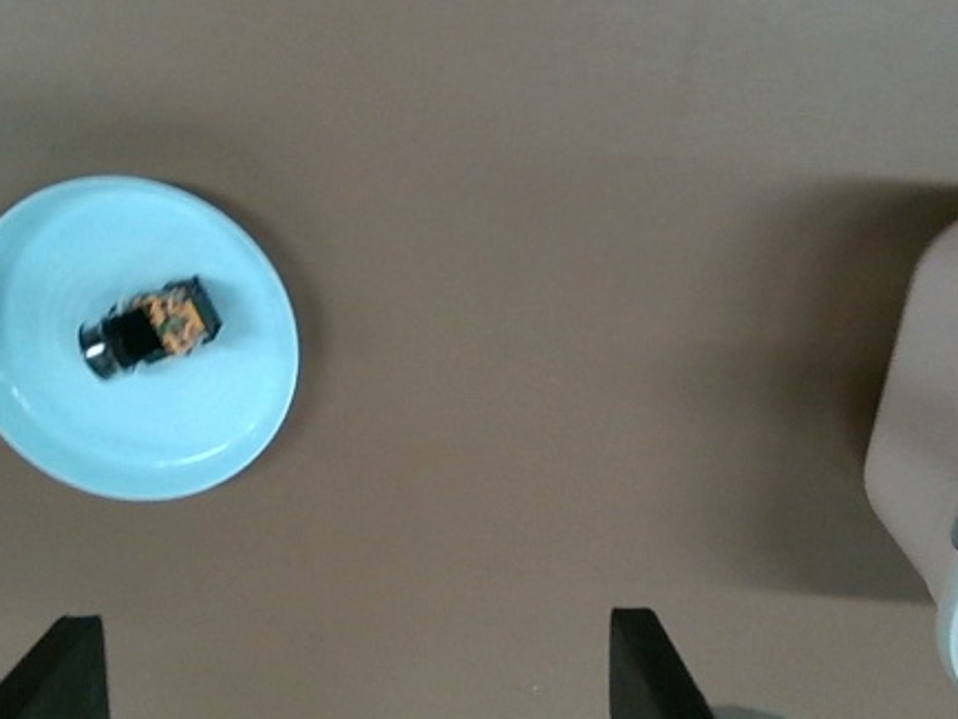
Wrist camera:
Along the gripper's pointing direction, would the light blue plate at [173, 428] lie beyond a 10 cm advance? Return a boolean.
True
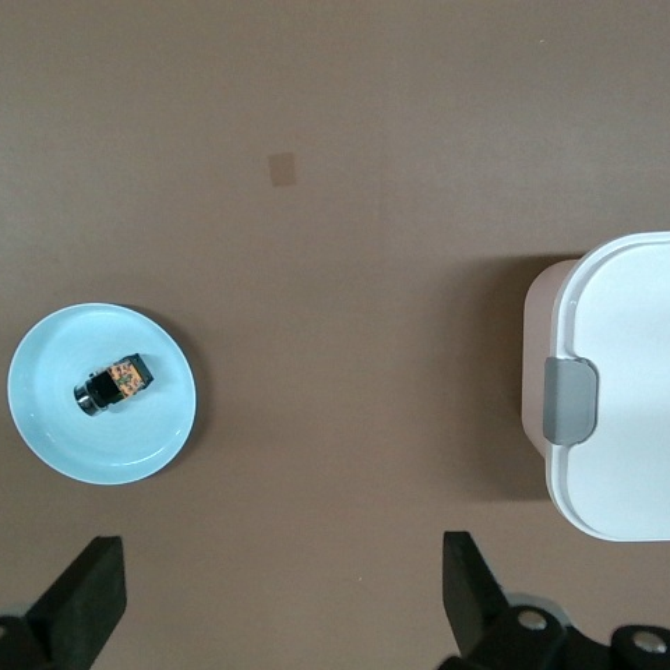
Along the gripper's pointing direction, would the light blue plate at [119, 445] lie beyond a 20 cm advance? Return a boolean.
True
